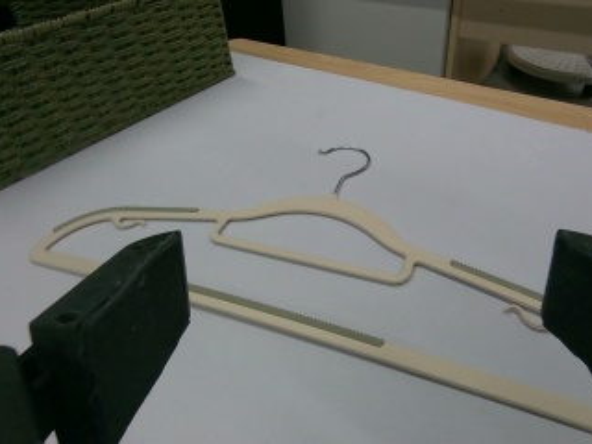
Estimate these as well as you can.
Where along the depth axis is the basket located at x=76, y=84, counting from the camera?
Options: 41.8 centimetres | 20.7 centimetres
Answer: 41.8 centimetres
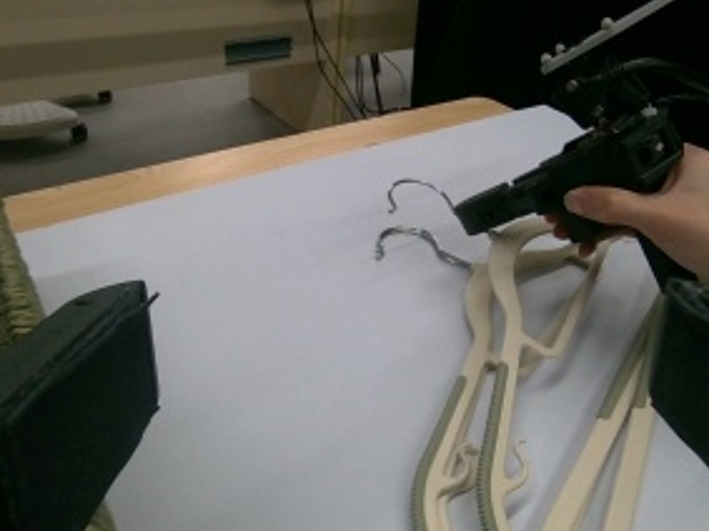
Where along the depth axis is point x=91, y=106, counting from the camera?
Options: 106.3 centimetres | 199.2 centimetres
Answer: 199.2 centimetres
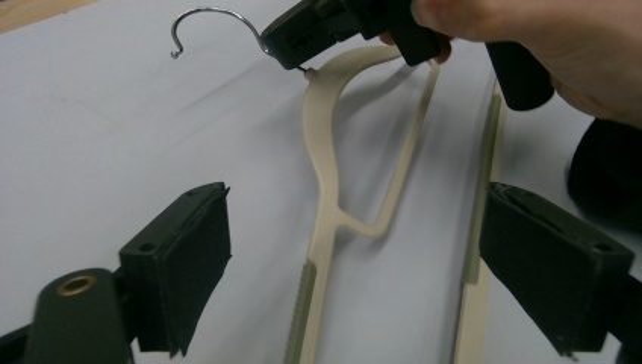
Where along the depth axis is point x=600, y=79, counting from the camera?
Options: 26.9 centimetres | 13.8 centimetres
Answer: 13.8 centimetres
